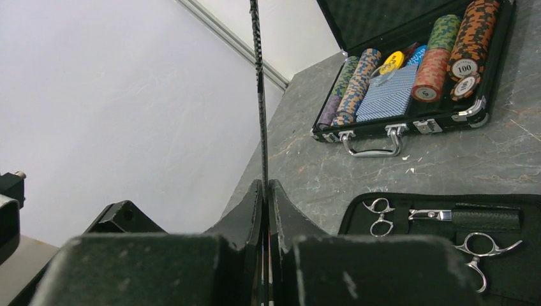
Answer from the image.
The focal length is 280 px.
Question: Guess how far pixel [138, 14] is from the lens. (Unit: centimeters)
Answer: 75.4

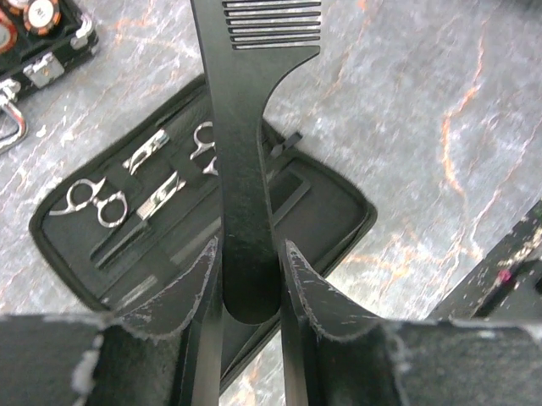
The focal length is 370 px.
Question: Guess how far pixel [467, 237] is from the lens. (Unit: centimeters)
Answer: 33.3

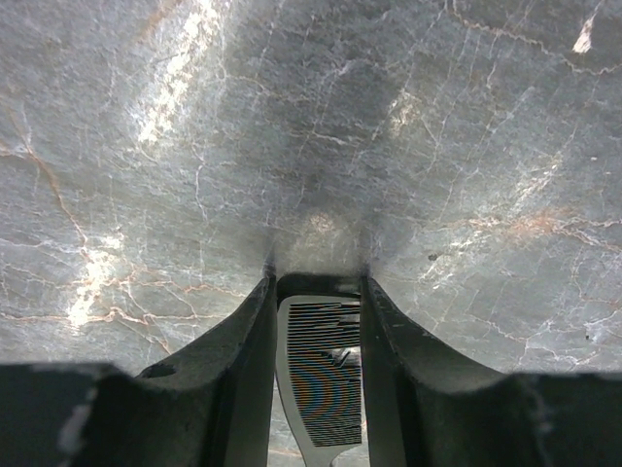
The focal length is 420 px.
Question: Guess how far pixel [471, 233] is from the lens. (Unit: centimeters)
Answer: 13.6

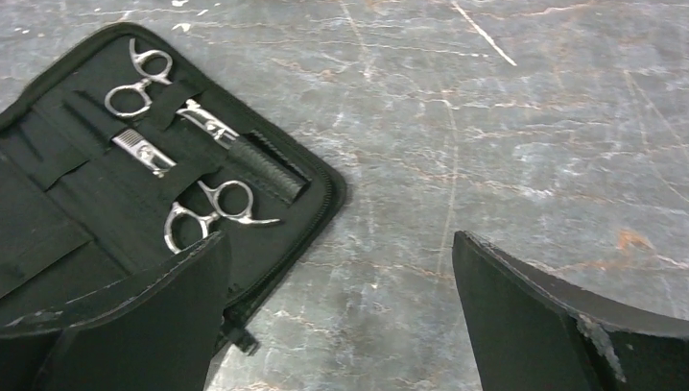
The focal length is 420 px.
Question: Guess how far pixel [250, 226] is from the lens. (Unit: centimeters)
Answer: 24.5

